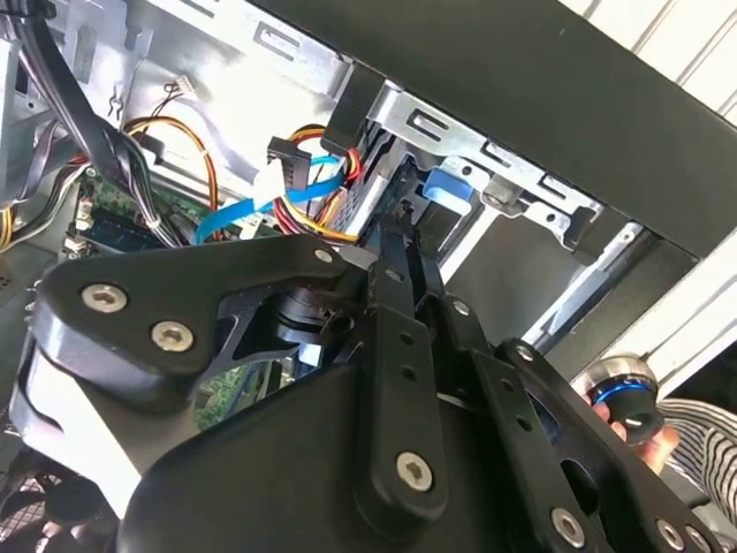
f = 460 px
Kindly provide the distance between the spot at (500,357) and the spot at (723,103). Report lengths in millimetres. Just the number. 299
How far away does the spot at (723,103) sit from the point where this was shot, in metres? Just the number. 0.294
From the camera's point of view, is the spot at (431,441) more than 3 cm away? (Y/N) Y
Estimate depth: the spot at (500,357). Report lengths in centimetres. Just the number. 11.6
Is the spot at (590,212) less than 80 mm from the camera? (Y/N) N
